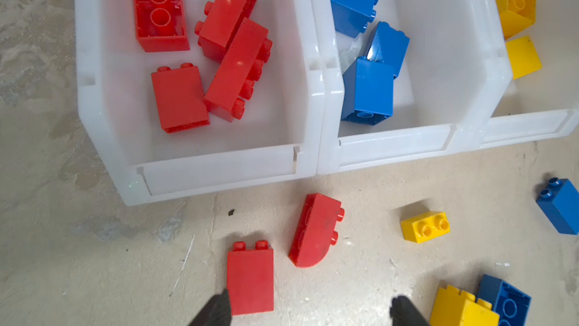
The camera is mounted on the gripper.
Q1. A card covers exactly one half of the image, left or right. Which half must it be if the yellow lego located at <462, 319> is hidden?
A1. right

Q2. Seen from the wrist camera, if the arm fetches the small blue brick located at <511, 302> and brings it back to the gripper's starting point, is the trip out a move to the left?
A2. no

